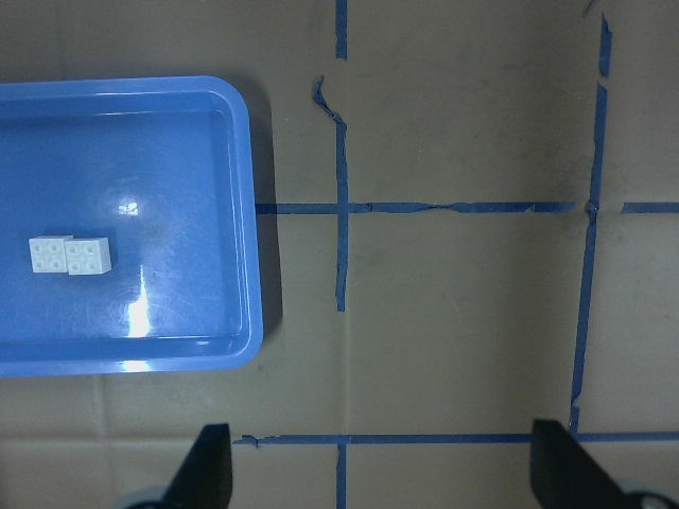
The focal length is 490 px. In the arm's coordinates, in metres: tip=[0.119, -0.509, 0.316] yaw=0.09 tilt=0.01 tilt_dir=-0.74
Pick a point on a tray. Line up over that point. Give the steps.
Tray: at (140, 163)
Going straight down, the gripper lands at: (353, 276)
Error right in the picture ≈ -0.196 m
Error up in the picture ≈ 0.111 m
Picture right, in the arm's axes = (cos(yaw), sin(yaw)) = (cos(0.09), sin(0.09)) = (0.996, 0.090)
Picture up, in the arm's axes = (-sin(yaw), cos(yaw)) = (-0.090, 0.996)
Move = error right × picture right + error up × picture up = -0.196 × (0.996, 0.090) + 0.111 × (-0.090, 0.996) = (-0.205, 0.093) m
Goal = tip + move = (0.119, -0.509) + (-0.205, 0.093) = (-0.086, -0.416) m
Distance to move = √((-0.205)² + 0.093²) = 0.225 m
Lined up before the move (within 0.02 m)? 0.225 ≥ 0.02, so no
